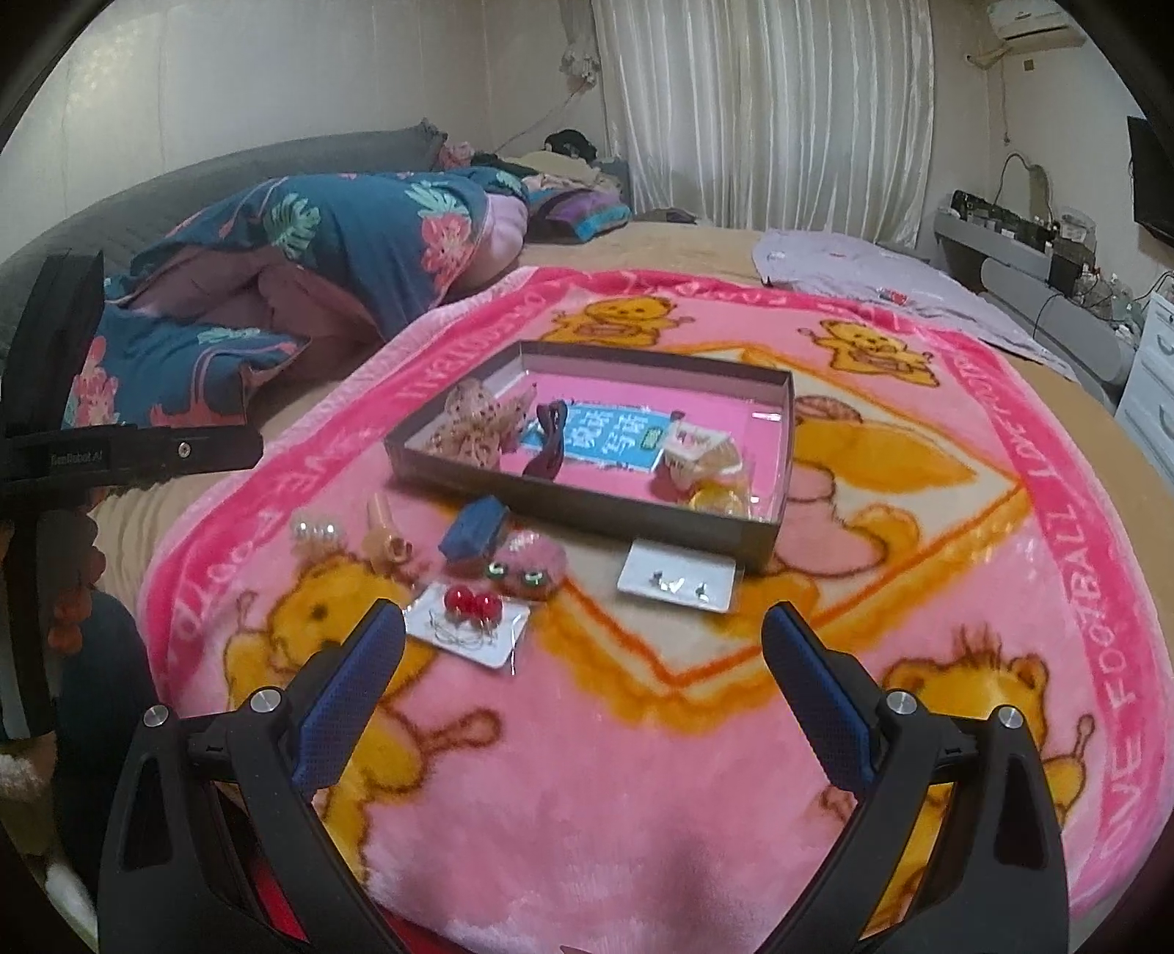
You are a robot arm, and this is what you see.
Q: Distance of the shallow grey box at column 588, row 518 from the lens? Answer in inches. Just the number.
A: 11.2
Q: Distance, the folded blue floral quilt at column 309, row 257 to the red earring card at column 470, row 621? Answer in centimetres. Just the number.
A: 54.0
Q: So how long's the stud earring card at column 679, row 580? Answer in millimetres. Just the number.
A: 66
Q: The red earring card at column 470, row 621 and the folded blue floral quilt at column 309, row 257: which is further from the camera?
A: folded blue floral quilt
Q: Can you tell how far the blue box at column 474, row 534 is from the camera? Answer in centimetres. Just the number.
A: 26.5
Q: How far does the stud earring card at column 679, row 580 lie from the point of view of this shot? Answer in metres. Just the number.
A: 0.247
